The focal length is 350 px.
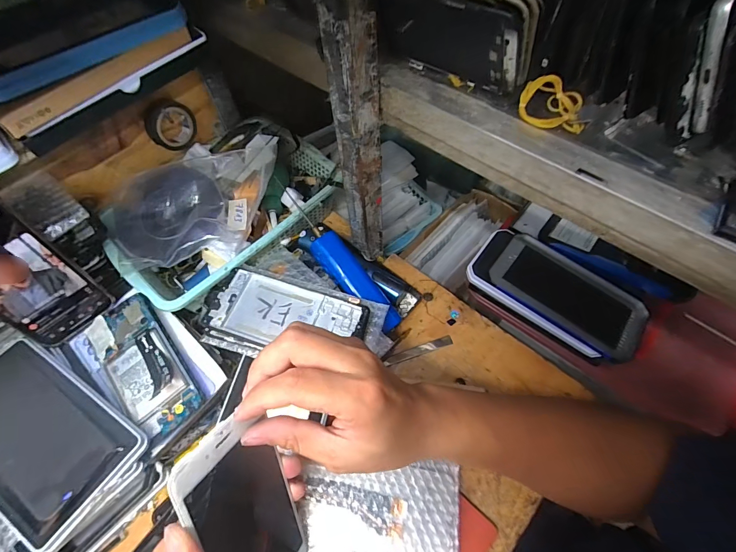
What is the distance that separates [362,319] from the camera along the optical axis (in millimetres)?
355

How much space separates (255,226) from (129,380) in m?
0.211

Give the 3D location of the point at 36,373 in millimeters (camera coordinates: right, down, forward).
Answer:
(-328, 97, 350)

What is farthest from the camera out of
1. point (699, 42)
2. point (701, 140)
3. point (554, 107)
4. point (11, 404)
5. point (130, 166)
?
point (130, 166)

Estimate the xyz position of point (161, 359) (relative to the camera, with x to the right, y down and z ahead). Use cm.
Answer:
(-21.0, 8.5, 35.9)

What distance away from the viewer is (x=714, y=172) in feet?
0.716

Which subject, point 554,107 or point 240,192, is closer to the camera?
point 554,107

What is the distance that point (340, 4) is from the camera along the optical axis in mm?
219

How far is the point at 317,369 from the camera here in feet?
0.711

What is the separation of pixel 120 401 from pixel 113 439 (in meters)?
0.039

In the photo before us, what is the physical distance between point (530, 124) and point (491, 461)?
0.247 m

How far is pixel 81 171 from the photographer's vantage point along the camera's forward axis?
0.400 meters

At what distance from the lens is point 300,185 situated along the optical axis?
0.498 metres

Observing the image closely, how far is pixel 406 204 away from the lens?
65.3 cm

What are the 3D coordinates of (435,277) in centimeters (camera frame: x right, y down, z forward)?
(10.6, 0.2, 55.3)

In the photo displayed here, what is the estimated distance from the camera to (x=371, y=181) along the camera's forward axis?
35.8 cm

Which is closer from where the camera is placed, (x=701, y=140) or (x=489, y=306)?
(x=701, y=140)

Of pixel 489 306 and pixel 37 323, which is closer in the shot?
pixel 37 323

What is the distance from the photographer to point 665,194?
0.212 meters

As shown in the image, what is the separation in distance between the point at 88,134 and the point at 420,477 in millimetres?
488

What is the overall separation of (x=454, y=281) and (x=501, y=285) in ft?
0.376

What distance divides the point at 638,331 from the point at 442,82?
0.351 m

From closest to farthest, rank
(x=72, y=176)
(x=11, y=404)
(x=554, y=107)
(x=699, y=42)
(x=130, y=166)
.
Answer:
(x=699, y=42) < (x=554, y=107) < (x=11, y=404) < (x=72, y=176) < (x=130, y=166)
